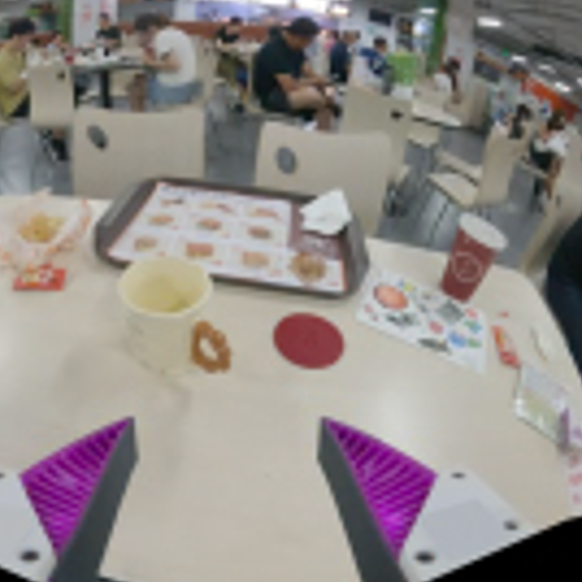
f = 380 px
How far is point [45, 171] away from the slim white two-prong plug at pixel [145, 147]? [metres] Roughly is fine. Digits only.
Not found.

How far is point [271, 67] from me, looking through this camera? [metres] Roughly is fine. Digits only.
2.3

Can you tell how far the worktop at pixel [223, 453] is from the camera? [metres] Roughly is fine. Digits only.
0.3

